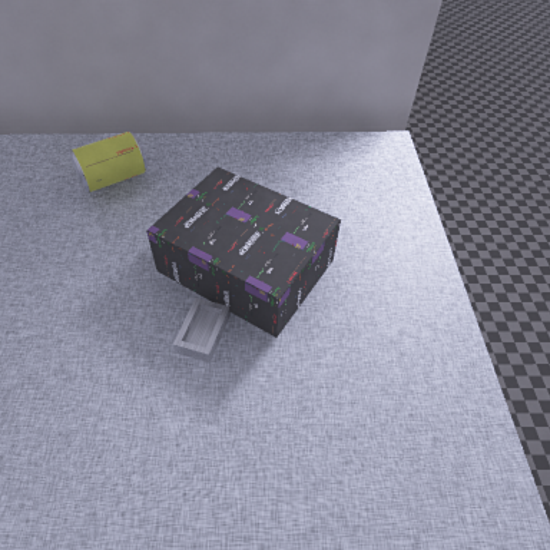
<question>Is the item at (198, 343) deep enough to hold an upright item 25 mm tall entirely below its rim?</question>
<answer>Nope.</answer>
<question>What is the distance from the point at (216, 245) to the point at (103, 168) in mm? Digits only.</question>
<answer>288</answer>
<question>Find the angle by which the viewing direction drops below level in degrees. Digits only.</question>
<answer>51</answer>
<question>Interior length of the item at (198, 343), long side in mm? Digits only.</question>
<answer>61</answer>
